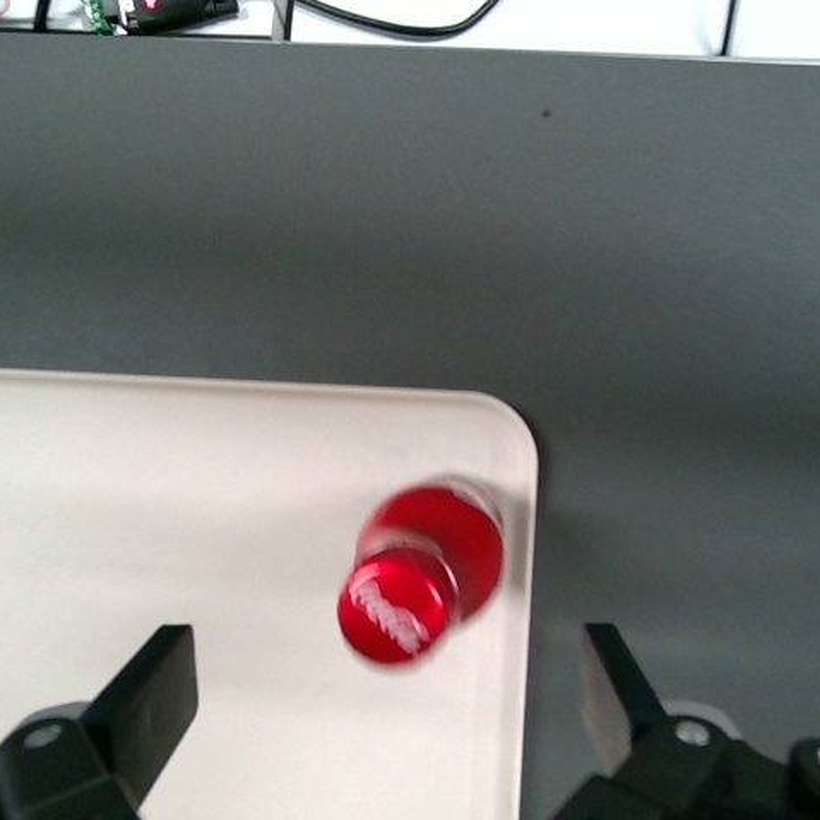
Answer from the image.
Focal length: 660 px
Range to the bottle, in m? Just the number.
0.189
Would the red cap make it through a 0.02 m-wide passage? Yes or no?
No.
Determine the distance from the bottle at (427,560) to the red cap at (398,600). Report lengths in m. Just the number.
0.015
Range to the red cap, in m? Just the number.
0.181
